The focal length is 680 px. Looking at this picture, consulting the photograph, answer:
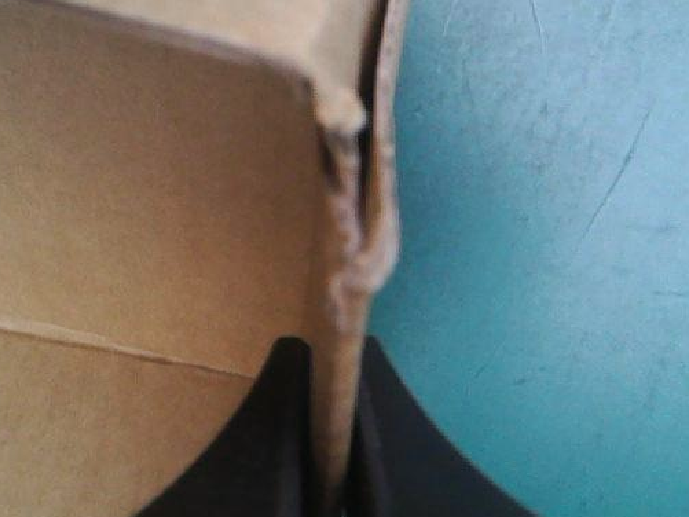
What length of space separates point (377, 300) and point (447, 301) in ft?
0.078

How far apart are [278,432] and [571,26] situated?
0.576 ft

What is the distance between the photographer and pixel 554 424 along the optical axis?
0.788 feet

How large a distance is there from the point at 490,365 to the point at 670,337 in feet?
0.189

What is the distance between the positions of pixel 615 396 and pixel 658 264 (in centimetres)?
4.6

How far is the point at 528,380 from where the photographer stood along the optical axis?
238mm

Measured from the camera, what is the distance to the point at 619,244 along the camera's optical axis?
22.5cm

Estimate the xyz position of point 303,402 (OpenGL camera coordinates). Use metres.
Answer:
(-0.006, -0.020, -0.097)

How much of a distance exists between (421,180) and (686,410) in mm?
114

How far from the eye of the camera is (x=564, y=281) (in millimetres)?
229

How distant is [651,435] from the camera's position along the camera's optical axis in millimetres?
237

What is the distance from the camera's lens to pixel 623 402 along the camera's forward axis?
0.773ft

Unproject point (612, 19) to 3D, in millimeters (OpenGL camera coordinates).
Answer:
(83, 74, -211)

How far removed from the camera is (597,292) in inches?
9.01

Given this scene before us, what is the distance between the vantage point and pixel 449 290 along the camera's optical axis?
0.771ft

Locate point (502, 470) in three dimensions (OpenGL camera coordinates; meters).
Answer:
(0.055, -0.073, -0.246)

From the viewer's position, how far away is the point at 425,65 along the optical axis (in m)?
0.220

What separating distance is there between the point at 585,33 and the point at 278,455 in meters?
0.180
